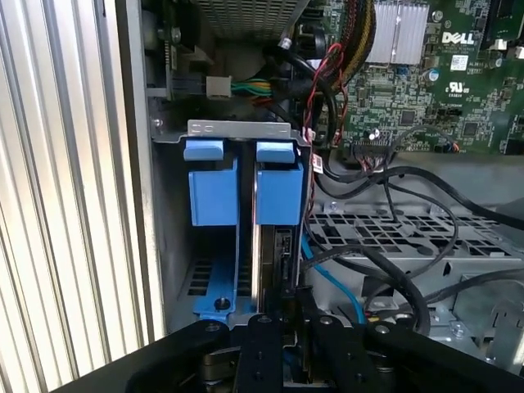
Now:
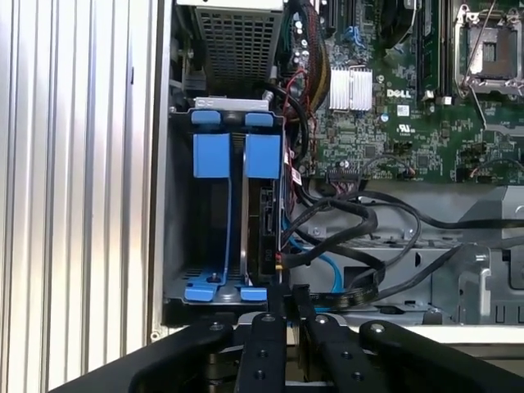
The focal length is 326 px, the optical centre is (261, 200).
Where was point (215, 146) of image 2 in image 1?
[219, 186]
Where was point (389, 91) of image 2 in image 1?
[446, 34]
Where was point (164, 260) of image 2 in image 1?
[164, 322]
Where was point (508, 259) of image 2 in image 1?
out of view
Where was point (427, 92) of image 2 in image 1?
[499, 41]
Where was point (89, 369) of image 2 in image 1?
[105, 331]
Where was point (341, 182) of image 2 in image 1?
[368, 156]
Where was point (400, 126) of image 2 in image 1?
[451, 84]
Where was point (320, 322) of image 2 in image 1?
on the gripper
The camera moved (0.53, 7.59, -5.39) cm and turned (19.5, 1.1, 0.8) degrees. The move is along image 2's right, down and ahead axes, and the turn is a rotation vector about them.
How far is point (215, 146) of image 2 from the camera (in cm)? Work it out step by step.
In image 1: (219, 186)
Lens distortion: small
Corrected for the turn = (219, 186) rotated by (-19.5, -1.1, -0.8) degrees = (211, 301)
Shift in y = 301 - 146 = 155 px
Pixels from centre = 301 - 200 = 101 px
Depth = (focal length * move down - pixels from centre * move ahead) / shift = (326 * 7.59 - 101 * (-5.39)) / 155 = (2474.34 - (-544.39)) / 155 = 3018.73 / 155 = 19.5 cm
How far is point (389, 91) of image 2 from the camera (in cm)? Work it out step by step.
In image 1: (446, 34)
Lens distortion: small
Corrected for the turn = (446, 34) rotated by (-19.5, -1.1, -0.8) degrees = (418, 156)
Shift in y = 156 - 91 = 65 px
Pixels from centre = 156 - 200 = -44 px
Depth = (focal length * move down - pixels from centre * move ahead) / shift = (326 * 7.59 - (-44) * (-5.39)) / 65 = (2474.34 - 237.16) / 65 = 2237.18 / 65 = 34.4 cm
